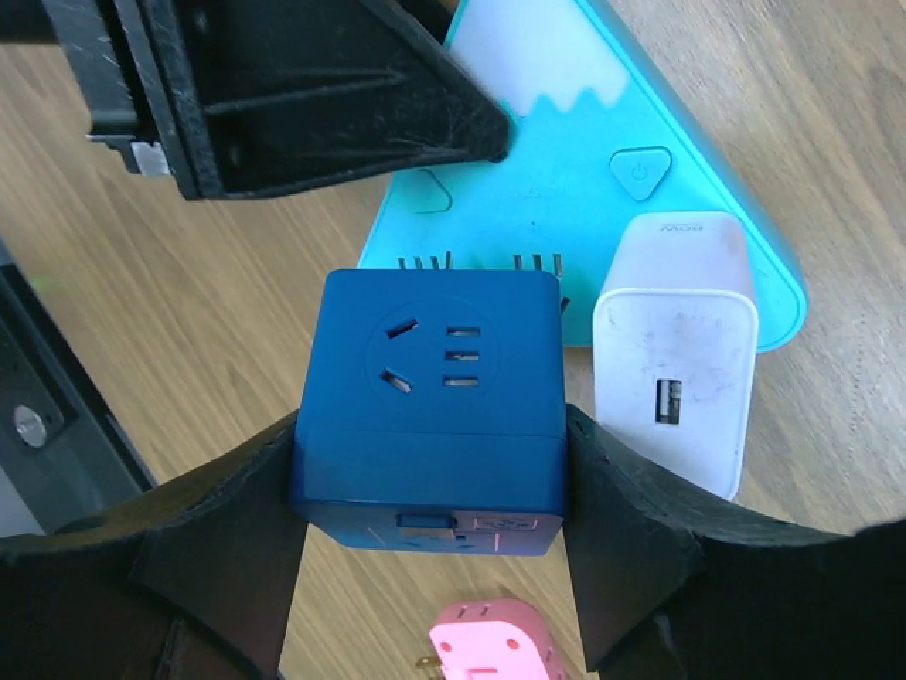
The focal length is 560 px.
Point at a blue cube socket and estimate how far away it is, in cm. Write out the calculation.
Pixel: (432, 425)
Edges: (302, 409), (563, 413)
Size in the image = sqrt((563 - 302)^2 + (413 - 409)^2) = 261 px
Actual size: about 5.8 cm
Distance from the camera = focal length * actual size / size in the image = 560 * 5.8 / 261 = 12.4 cm
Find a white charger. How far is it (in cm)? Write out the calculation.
Pixel: (674, 310)
Edges: (593, 355), (755, 355)
Size in the image = 755 - 593 = 162 px
Actual size: about 3.1 cm
Distance from the camera = focal length * actual size / size in the image = 560 * 3.1 / 162 = 10.7 cm
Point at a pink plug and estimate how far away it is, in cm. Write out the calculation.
Pixel: (486, 638)
Edges: (432, 639), (551, 639)
Size in the image = 551 - 432 = 119 px
Actual size: about 5.7 cm
Distance from the camera = focal length * actual size / size in the image = 560 * 5.7 / 119 = 26.8 cm
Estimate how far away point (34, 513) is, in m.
0.415
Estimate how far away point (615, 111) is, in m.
0.145
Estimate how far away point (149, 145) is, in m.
0.129
